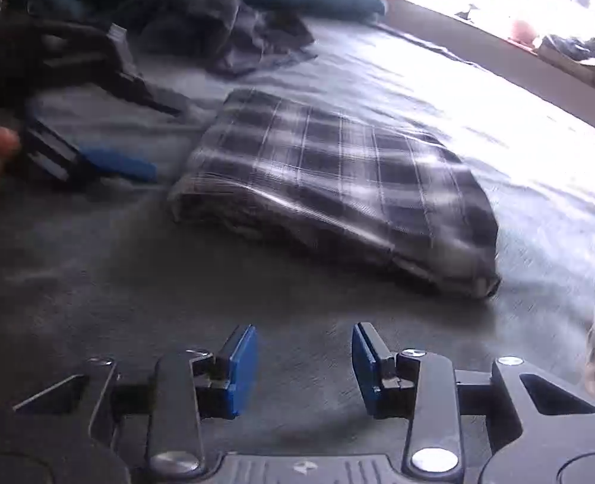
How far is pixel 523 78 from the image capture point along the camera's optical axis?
6.505 feet

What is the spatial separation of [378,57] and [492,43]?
4.308ft

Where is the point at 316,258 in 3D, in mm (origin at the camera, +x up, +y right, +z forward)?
(-13, 15, 351)

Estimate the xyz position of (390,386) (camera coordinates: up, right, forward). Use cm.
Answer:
(-3.4, 2.1, 9.8)

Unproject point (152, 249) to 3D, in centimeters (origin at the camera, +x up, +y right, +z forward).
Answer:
(-0.6, -10.5, 31.1)

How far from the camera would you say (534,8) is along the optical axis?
7.248 ft

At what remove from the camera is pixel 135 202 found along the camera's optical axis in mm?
348

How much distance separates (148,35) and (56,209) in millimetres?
503

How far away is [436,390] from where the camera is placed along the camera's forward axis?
0.080 m

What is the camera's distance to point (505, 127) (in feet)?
2.994

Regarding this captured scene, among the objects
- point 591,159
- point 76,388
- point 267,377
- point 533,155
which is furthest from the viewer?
point 591,159

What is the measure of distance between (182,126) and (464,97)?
0.817m

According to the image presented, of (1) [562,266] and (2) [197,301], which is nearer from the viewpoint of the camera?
(2) [197,301]

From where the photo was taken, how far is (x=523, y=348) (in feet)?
1.061

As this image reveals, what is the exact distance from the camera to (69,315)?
24.4 cm

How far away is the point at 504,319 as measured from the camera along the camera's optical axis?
348mm

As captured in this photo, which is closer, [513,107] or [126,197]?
[126,197]

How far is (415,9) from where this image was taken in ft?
6.927

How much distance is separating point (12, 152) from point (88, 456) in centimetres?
27.7

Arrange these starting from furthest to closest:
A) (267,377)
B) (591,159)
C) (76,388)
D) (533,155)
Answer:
(591,159), (533,155), (267,377), (76,388)

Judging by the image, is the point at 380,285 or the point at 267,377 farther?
the point at 380,285

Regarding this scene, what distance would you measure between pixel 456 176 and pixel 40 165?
38.1cm

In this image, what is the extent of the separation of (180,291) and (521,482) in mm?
262
